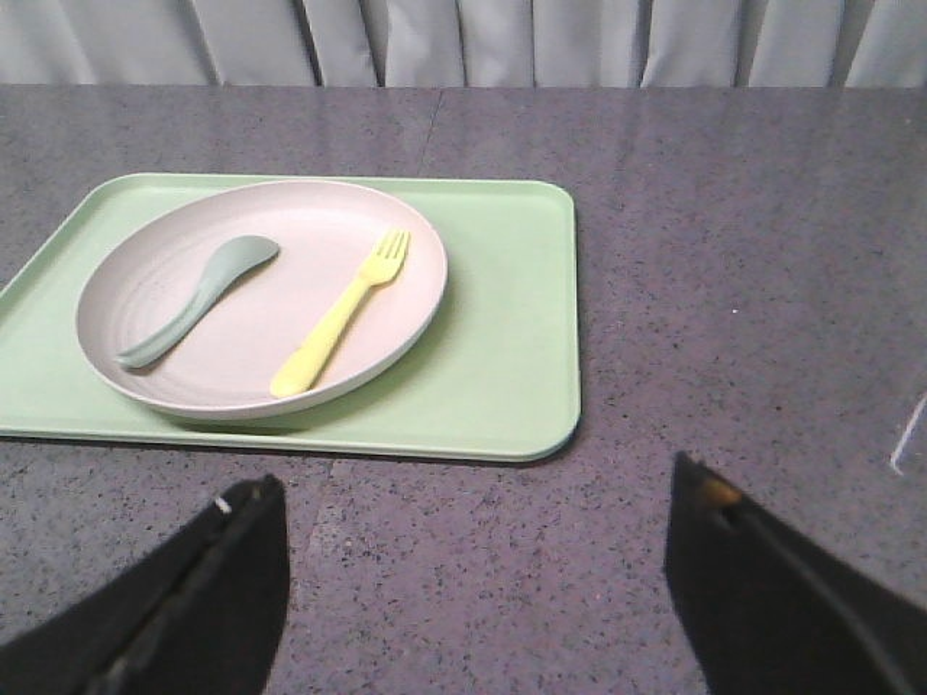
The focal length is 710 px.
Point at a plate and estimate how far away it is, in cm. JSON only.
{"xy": [326, 225], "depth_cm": 52.2}
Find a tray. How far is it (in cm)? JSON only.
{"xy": [484, 390], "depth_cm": 40.5}
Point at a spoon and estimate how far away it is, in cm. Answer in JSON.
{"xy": [239, 254], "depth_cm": 48.3}
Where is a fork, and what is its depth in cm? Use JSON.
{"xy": [297, 375], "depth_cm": 41.0}
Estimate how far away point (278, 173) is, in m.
0.607
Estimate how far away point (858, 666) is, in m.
0.064
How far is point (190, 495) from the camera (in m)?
0.365
